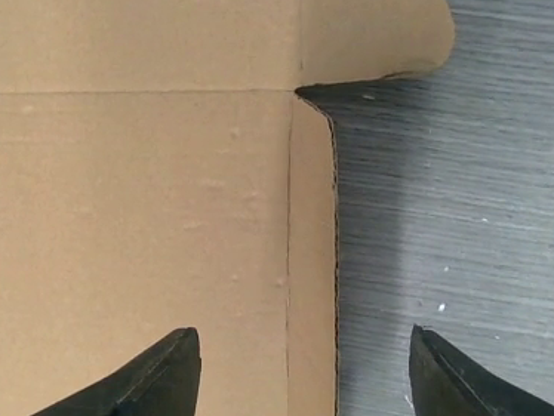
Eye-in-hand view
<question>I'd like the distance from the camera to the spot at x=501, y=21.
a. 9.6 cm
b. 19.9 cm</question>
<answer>b</answer>
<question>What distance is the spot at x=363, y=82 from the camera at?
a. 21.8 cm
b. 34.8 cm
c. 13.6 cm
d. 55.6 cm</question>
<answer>a</answer>
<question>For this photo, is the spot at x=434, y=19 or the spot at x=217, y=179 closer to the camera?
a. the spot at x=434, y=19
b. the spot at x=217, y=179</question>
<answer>a</answer>
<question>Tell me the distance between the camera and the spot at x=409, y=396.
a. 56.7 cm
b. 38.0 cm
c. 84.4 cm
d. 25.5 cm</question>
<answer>d</answer>
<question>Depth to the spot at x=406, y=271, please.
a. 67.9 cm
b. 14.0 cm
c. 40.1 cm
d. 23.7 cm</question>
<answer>d</answer>
